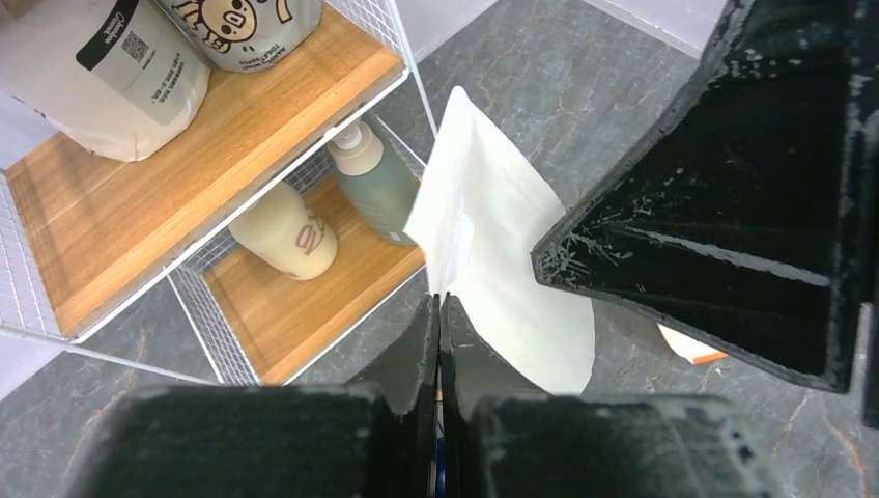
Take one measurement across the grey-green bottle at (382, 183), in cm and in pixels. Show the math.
True size ≈ 6.4 cm
Endpoints: (354, 205), (405, 166)
Size in pixels = √((405 - 354)² + (205 - 166)²) = 64 px
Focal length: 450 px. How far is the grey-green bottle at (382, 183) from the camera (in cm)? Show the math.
Depth = focal length · true size / size in pixels = 450 · 6.4 / 64 = 45.0 cm
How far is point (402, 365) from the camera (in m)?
0.088
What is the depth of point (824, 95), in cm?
7.2
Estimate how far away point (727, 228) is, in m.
0.094
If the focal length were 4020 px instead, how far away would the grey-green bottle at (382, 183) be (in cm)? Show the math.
Depth = focal length · true size / size in pixels = 4020 · 6.4 / 64 = 402.0 cm
